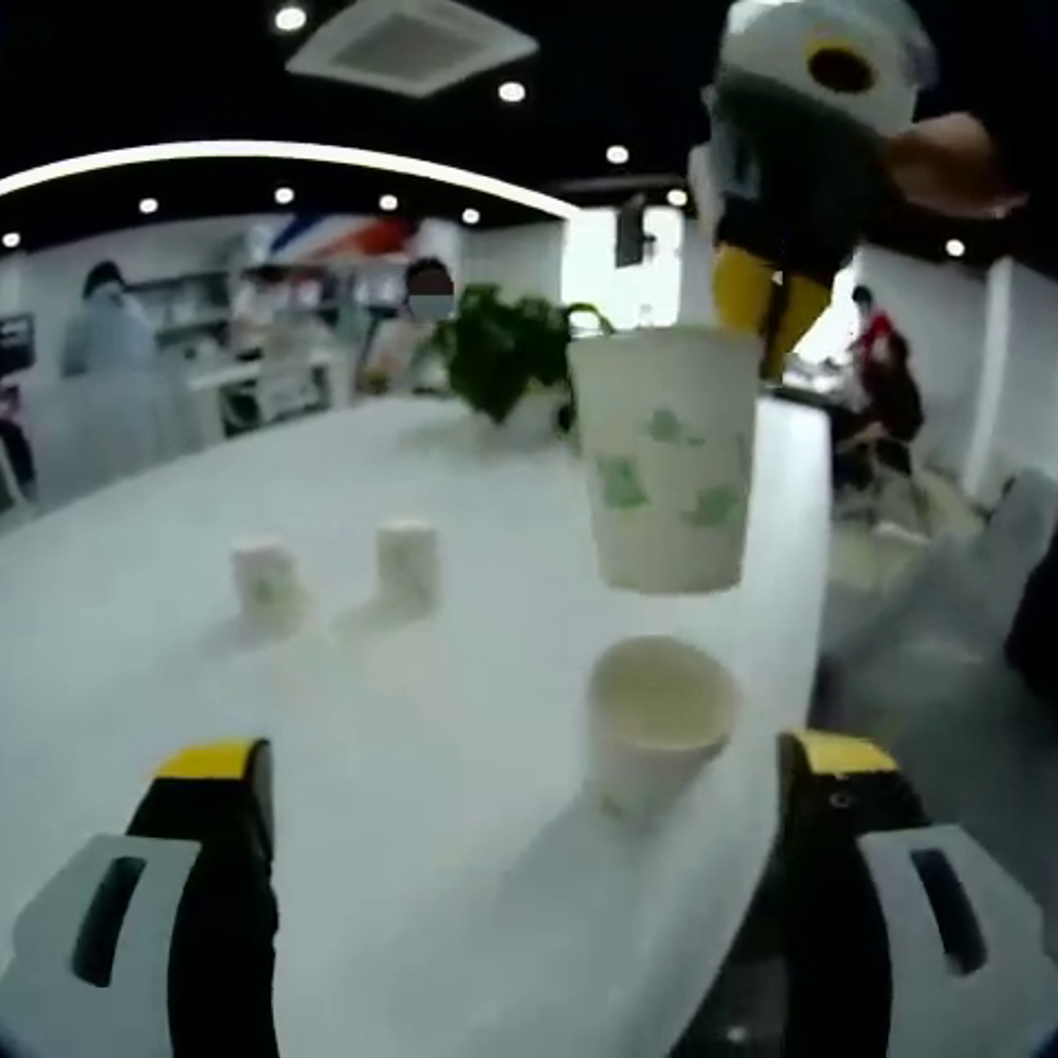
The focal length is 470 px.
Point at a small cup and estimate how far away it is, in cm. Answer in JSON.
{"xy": [408, 545], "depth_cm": 37.3}
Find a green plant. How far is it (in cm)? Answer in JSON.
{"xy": [501, 347], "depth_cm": 70.7}
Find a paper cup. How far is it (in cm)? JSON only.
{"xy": [668, 395], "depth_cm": 13.0}
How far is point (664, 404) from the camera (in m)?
0.132
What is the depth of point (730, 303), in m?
0.141
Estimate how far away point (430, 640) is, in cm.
37.4
